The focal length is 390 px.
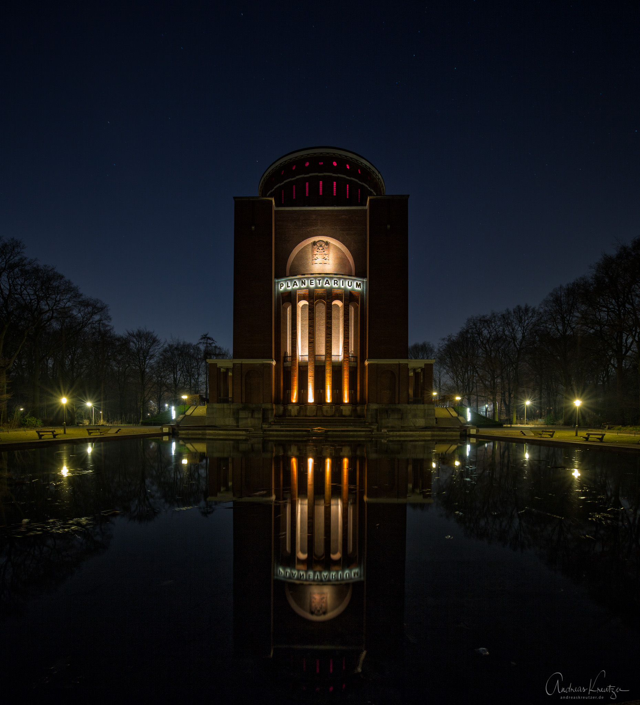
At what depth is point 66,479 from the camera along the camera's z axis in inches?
475

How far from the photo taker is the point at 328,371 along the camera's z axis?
34719mm

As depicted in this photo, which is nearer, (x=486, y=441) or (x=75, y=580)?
(x=75, y=580)

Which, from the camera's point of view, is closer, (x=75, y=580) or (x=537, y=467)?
(x=75, y=580)

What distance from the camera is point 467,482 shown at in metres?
11.9

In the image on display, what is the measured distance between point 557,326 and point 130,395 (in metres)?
61.7

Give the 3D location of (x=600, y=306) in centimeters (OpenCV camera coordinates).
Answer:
(2426, -400, 3369)

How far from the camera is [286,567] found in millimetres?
5516

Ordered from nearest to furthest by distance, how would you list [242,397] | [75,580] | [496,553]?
[75,580] → [496,553] → [242,397]

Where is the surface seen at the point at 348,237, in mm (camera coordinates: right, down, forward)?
(2818, -11324, 38469)

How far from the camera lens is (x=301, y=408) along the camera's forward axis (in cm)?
3344

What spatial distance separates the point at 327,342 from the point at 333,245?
1069cm

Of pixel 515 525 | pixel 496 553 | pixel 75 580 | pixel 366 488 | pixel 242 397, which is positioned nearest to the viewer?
pixel 75 580

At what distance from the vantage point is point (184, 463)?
15547 mm

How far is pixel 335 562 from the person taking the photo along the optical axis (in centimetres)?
573

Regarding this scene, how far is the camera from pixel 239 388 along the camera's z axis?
109 feet

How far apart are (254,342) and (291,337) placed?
381 centimetres

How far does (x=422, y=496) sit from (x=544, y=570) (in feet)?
15.1

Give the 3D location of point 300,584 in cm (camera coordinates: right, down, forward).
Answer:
(-25, 298, 503)

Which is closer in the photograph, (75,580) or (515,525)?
(75,580)

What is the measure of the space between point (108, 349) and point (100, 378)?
3851 mm

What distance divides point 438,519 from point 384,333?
2720 centimetres

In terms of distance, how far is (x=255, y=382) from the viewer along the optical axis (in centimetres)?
3378
